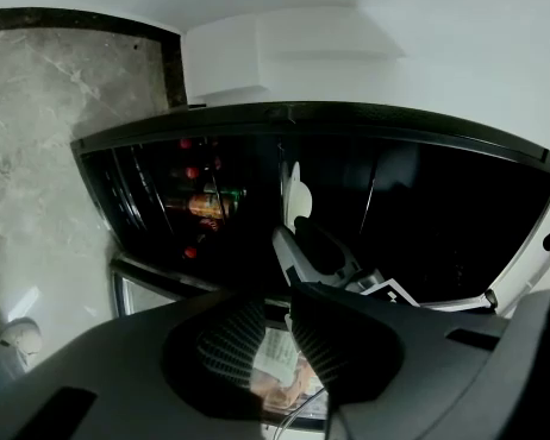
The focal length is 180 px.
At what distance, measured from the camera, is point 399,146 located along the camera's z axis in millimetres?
386

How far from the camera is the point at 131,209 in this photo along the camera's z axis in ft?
1.314

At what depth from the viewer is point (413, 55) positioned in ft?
1.026

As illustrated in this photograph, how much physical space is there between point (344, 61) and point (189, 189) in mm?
564

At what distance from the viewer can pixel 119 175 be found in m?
0.335

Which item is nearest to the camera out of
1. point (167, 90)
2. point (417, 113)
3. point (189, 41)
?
point (417, 113)

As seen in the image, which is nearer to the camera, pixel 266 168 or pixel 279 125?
pixel 279 125

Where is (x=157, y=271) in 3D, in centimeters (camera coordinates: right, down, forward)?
(-29.5, 13.7, 41.0)

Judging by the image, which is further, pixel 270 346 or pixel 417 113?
pixel 270 346

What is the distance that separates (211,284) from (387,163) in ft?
1.748

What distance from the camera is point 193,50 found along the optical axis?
0.406 metres

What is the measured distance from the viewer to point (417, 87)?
1.222 ft

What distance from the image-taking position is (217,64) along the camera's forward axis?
0.430 m

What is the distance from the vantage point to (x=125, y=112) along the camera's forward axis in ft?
1.273

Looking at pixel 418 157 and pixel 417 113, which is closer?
pixel 417 113

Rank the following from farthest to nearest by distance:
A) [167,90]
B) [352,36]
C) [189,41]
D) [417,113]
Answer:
[167,90] > [189,41] > [352,36] > [417,113]

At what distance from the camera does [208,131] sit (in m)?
0.188

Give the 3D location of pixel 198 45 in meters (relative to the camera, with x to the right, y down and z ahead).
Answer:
(-0.259, -0.552, 0.396)

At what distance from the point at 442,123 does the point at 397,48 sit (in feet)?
1.577

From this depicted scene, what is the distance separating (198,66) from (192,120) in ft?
1.580

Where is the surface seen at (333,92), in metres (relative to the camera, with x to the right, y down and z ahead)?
(0.178, -0.385, 0.443)

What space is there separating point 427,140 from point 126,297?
737 millimetres

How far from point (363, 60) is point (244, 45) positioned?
14.23 inches
